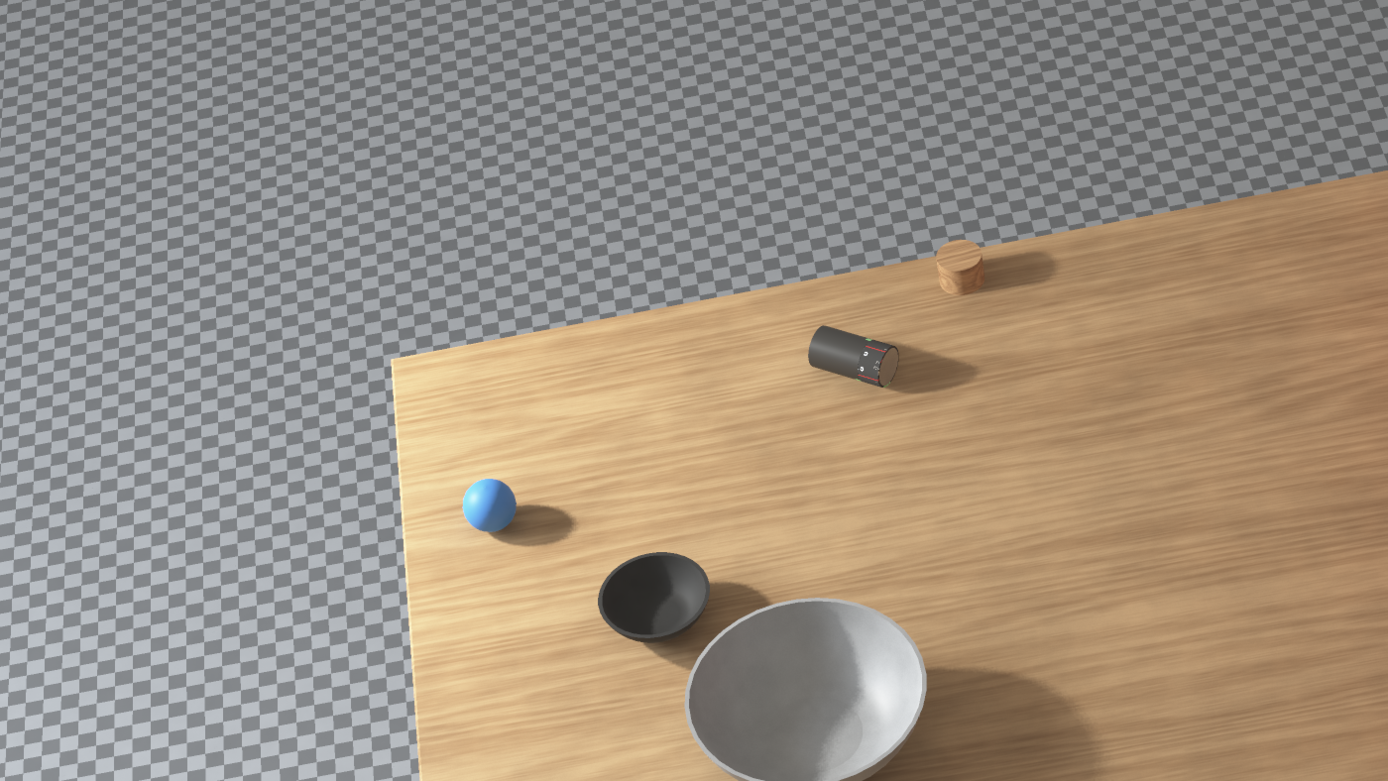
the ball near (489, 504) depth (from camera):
2.58 m
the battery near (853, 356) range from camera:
2.64 m
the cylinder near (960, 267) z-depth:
2.69 m
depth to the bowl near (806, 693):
2.44 m
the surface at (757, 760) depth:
2.41 m
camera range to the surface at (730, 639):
2.43 m
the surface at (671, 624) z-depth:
2.51 m
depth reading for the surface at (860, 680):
2.44 m
